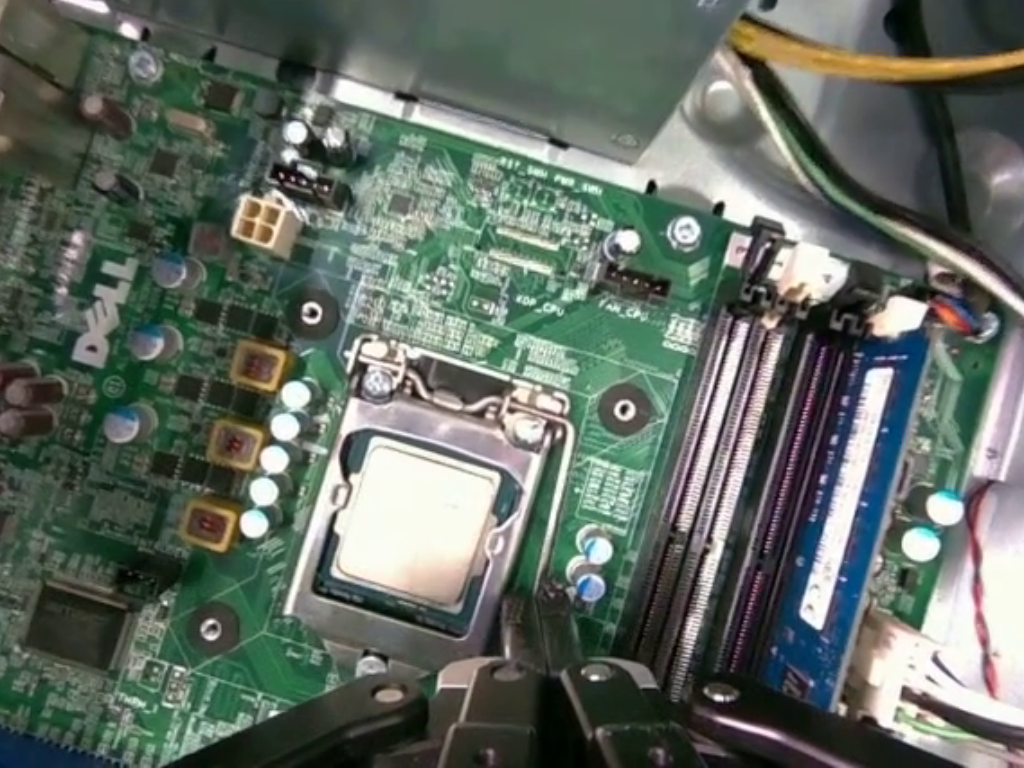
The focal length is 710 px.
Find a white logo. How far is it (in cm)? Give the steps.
Position in the image: (92, 346)
Edges: (88, 363), (119, 264)
Size in the image = sqrt((119 - 88)**2 + (363 - 264)**2) = 104 px
True size ~ 2.4 cm
Depth = focal length * true size / size in the image = 710 * 2.4 / 104 = 16.4 cm
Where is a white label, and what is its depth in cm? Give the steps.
Position in the image: (877, 382)
Edges: (810, 625), (882, 369)
Size in the image = sqrt((882 - 810)**2 + (625 - 369)**2) = 266 px
True size ~ 5.4 cm
Depth = focal length * true size / size in the image = 710 * 5.4 / 266 = 14.4 cm
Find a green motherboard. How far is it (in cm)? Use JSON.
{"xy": [452, 247], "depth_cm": 16.7}
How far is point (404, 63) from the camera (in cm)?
15.8
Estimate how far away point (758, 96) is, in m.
0.158
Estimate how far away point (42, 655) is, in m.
0.159
